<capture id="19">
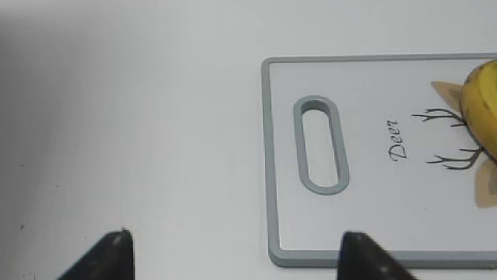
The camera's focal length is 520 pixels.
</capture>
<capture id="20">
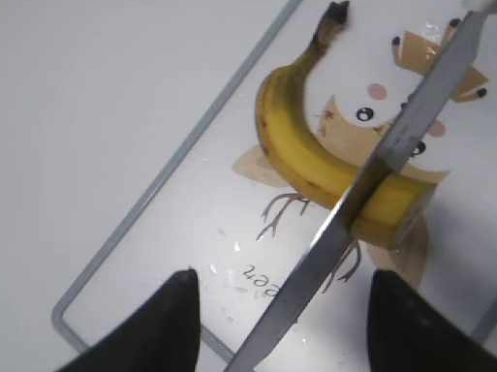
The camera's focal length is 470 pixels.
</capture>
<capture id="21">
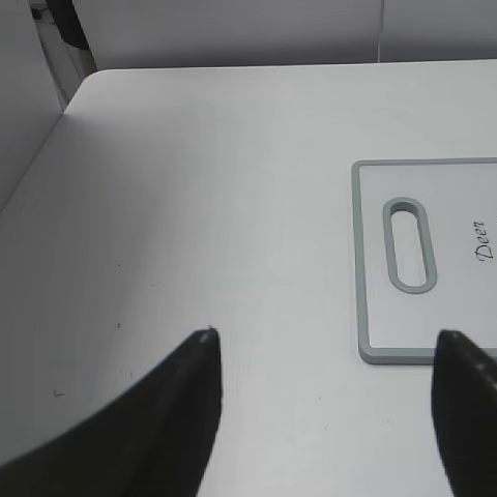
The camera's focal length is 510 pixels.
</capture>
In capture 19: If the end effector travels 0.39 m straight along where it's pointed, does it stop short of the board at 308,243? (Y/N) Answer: N
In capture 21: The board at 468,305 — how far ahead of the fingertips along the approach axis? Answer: approximately 0.259 m
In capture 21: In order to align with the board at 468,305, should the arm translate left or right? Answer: right
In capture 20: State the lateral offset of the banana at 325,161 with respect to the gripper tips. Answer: right: 0.028 m
